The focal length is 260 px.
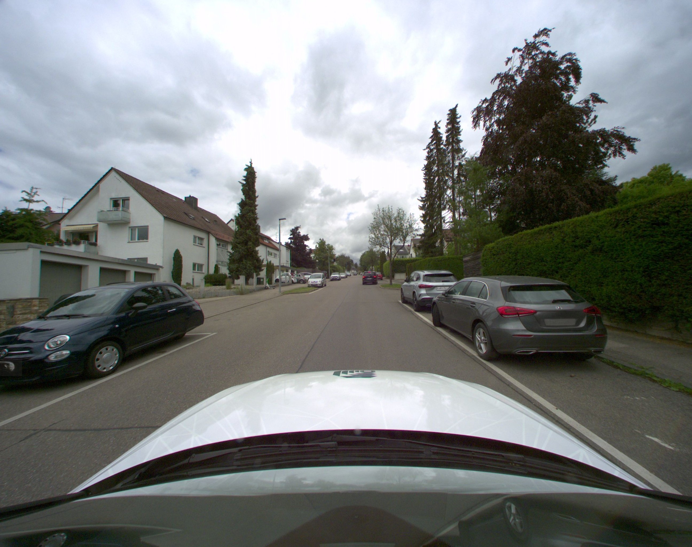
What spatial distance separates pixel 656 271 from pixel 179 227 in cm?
2931

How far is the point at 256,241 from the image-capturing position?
26.6 m

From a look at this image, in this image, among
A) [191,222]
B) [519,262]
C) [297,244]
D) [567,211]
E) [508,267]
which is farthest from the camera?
[297,244]

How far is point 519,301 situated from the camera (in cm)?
426

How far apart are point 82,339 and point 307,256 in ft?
202

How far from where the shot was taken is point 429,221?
28.6m

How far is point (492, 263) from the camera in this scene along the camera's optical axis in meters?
10.7

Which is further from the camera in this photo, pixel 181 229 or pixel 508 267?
pixel 181 229

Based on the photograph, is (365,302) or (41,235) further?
(41,235)

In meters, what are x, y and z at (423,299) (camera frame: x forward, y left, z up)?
(9.59, -2.67, -1.01)

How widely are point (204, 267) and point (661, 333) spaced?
1231 inches

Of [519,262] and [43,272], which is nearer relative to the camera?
[519,262]

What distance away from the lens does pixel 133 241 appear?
2263 cm

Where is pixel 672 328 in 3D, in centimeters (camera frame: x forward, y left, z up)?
(499, -619, -108)

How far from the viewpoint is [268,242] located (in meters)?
53.7

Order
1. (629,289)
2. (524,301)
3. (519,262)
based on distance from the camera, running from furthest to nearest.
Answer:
(519,262) → (629,289) → (524,301)

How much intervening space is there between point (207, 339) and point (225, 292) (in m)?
14.5

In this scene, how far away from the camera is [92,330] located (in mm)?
4181

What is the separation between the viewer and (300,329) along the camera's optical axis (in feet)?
23.6

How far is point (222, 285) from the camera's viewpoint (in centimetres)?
2408

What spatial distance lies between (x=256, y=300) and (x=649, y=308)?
1616 cm

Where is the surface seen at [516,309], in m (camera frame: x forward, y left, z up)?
(4.08, -2.61, -0.59)

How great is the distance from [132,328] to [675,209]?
9827 millimetres
